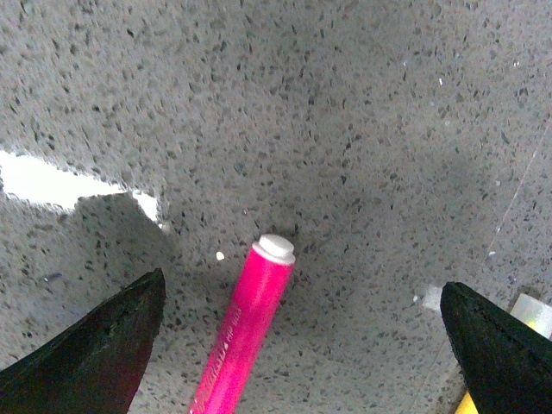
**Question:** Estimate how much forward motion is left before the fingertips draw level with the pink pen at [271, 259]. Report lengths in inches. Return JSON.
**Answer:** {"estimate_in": 0.3}

